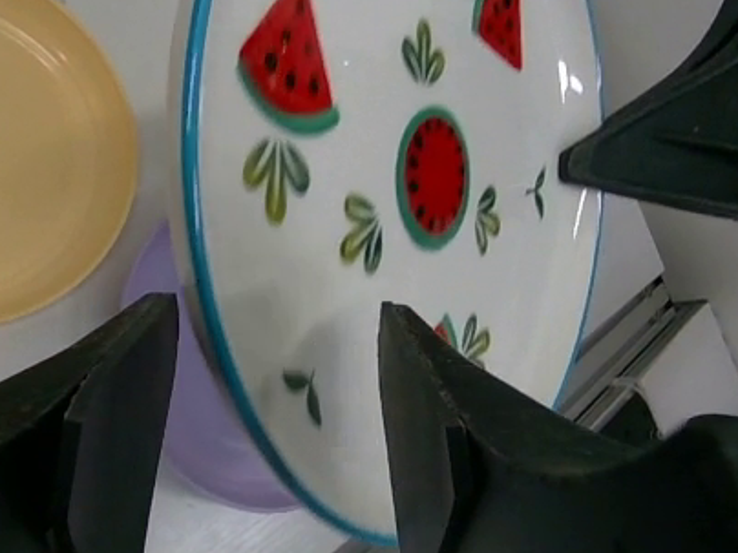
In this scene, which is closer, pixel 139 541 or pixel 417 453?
pixel 417 453

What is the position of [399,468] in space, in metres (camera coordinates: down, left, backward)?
(0.030, -0.004, -0.115)

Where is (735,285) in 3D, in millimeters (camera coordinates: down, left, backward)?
(9, -396, -816)

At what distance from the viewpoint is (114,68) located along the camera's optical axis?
41.8 cm

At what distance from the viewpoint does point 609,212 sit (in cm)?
75.9

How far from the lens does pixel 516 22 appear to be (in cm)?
24.3

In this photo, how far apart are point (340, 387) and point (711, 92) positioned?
7.63 inches

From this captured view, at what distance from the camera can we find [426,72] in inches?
7.98

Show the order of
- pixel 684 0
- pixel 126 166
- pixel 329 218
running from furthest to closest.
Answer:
pixel 684 0 → pixel 126 166 → pixel 329 218

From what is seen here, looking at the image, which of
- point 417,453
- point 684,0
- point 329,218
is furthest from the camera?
point 684,0

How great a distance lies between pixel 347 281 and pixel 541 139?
122 mm

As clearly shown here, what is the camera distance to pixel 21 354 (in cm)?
35.5

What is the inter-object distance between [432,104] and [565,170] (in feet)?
0.280

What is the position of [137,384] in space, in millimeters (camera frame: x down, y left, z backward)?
(18, 38, -116)

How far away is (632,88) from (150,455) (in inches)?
31.09

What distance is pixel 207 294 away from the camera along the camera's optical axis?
5.25 inches

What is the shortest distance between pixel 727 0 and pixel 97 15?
0.337 meters

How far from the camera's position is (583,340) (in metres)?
0.690

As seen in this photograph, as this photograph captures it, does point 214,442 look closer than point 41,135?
No

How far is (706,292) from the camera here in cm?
84.0

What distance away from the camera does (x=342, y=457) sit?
169mm

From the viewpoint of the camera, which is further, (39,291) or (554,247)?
(39,291)

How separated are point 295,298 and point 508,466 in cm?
9.8
